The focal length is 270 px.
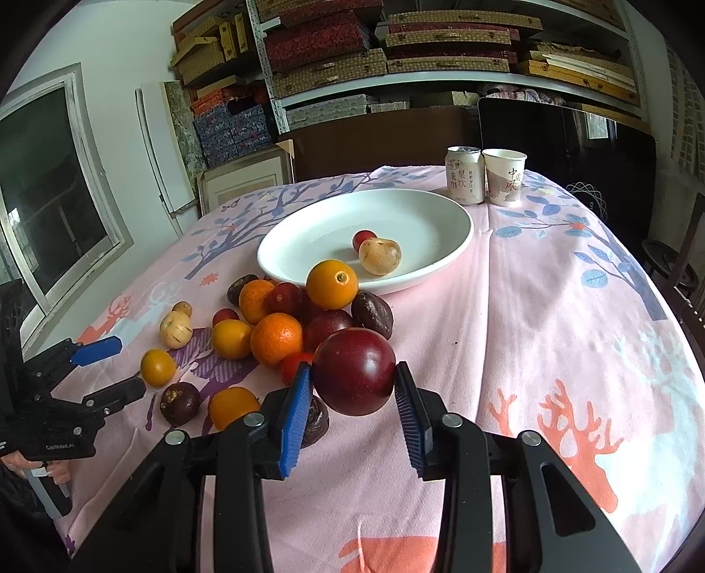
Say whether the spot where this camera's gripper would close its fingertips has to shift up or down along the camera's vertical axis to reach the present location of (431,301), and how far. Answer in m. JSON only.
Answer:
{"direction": "up", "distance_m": 0.037}

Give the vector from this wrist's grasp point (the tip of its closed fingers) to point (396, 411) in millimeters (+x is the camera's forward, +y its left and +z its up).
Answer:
(34, -26, -34)

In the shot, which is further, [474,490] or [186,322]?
[186,322]

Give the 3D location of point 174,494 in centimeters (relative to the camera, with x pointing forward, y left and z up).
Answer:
(4.2, 4.4, -4.7)

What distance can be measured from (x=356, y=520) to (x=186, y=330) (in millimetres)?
243

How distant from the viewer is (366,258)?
0.830 feet

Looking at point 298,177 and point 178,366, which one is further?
point 298,177

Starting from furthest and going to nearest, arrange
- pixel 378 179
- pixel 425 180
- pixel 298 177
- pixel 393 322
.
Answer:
1. pixel 298 177
2. pixel 378 179
3. pixel 425 180
4. pixel 393 322

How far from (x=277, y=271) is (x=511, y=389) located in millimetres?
246

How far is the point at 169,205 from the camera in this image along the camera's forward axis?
47.25 inches

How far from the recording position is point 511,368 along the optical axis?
163 mm

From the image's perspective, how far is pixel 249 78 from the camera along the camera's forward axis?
1.22 m

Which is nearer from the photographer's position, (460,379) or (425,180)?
(460,379)

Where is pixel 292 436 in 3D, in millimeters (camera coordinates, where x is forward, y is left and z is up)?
(76, 19, -42)

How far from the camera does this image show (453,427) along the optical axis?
0.234 ft

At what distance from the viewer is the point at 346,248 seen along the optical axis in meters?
0.33

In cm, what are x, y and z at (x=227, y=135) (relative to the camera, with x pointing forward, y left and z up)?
(122.2, 72.9, 95.2)

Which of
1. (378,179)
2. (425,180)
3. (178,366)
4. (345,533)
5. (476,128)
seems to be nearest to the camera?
(345,533)

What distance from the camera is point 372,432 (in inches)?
6.09

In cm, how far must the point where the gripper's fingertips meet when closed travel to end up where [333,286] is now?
7.1

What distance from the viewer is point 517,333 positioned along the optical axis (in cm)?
18.3

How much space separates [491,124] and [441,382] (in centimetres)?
106.6

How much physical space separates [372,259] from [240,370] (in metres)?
0.16

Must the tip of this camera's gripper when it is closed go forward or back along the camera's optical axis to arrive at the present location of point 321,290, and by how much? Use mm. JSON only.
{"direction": "forward", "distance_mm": 55}

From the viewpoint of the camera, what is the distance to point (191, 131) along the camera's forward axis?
1194 millimetres

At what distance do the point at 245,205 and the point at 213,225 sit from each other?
102 mm

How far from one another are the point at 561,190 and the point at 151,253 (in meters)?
1.66
